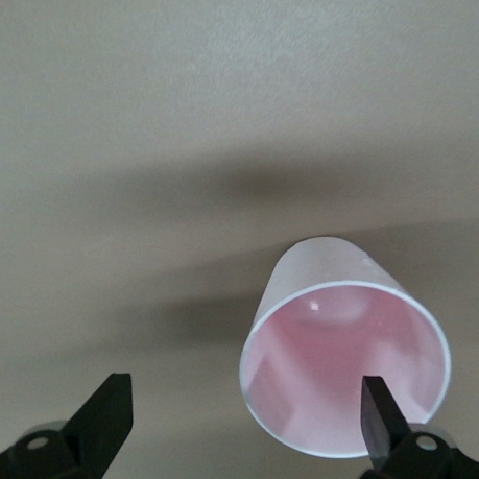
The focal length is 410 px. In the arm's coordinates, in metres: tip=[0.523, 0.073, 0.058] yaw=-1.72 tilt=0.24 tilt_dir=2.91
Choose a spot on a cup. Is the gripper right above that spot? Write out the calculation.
Cup: at (343, 342)
Spot straight below the gripper: (248, 385)
Offset right in the image ≈ 0.046 m
Offset up in the image ≈ -0.011 m (measured parallel to the ground, though from here the point appears above the landing spot)
Image right, in the arm's axes = (cos(yaw), sin(yaw)) = (cos(-1.72), sin(-1.72)) = (-0.149, -0.989)
Image up, in the arm's axes = (-sin(yaw), cos(yaw)) = (0.989, -0.149)
Move = offset right · image right + offset up · image up = 0.046 · (-0.149, -0.989) + (-0.011) · (0.989, -0.149) = (-0.018, -0.044) m
Goal = tip + move = (0.523, 0.073) + (-0.018, -0.044) = (0.505, 0.029) m
Distance to move = √((-0.018)² + (-0.044)²) = 0.048 m
Lined up (within 0.02 m)? 0.048 ≥ 0.02, so no
